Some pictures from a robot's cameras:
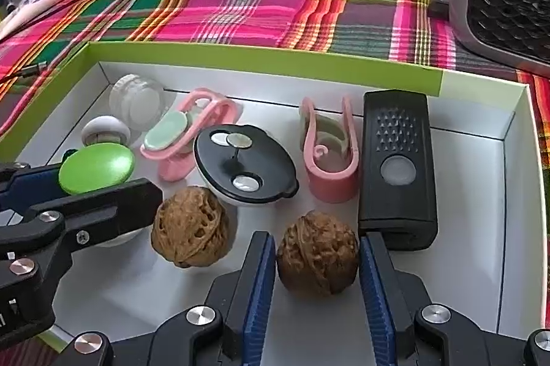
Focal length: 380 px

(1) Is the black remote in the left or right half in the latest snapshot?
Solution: right
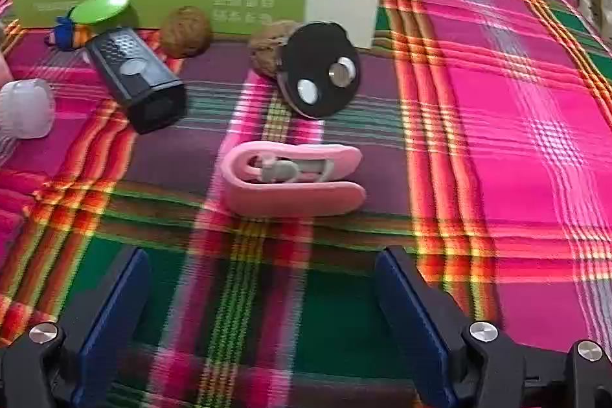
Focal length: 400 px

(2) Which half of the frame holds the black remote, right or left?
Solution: left
